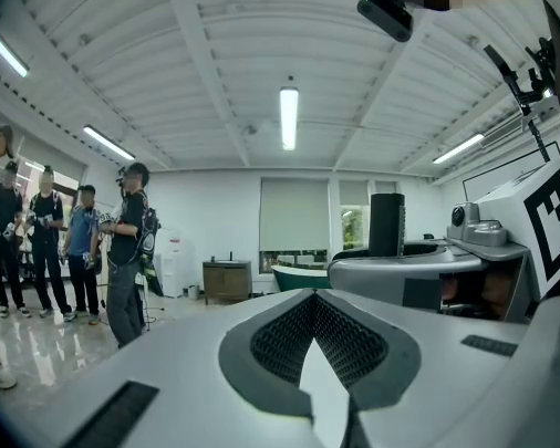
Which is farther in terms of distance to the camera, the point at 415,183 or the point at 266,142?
the point at 415,183

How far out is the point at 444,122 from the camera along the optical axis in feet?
5.27

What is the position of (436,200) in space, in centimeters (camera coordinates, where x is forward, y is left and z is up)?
(332.5, -420.8, 56.0)

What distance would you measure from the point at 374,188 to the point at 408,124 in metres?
1.79

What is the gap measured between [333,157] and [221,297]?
11.496ft

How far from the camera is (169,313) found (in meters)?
2.22

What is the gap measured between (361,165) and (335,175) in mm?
640

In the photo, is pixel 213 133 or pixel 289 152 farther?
pixel 289 152

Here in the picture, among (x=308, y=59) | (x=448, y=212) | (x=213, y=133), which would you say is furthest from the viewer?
(x=448, y=212)

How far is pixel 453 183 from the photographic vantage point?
2978 millimetres

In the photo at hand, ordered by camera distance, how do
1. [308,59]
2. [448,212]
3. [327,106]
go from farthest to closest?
[448,212] > [327,106] > [308,59]

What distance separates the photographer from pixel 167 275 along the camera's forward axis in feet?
9.73

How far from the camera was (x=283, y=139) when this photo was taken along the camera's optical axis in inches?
88.91

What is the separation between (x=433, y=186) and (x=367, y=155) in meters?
2.41

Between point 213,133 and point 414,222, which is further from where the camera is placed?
point 414,222

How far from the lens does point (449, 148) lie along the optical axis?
6.743 ft

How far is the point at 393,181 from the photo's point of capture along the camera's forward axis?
139.63 inches

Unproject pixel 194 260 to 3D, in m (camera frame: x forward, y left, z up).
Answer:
(3.415, 1.792, -0.768)

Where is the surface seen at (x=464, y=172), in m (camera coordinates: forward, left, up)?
(2.454, -4.395, 1.191)

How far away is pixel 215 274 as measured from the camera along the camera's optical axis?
2.85m

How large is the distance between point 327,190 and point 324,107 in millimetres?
2005

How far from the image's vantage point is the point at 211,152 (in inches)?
128.37

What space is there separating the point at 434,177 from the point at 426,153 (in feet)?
5.23
